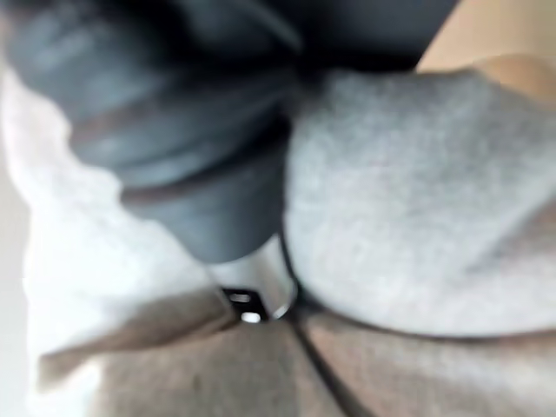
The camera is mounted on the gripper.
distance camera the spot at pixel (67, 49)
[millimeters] 41 millimeters
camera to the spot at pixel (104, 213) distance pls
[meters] 0.066 meters
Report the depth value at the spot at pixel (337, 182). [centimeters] 6.3 centimeters
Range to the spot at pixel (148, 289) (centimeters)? 7.3 centimeters
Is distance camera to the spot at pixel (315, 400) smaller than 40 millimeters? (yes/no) No
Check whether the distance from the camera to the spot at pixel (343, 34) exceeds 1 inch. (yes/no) Yes
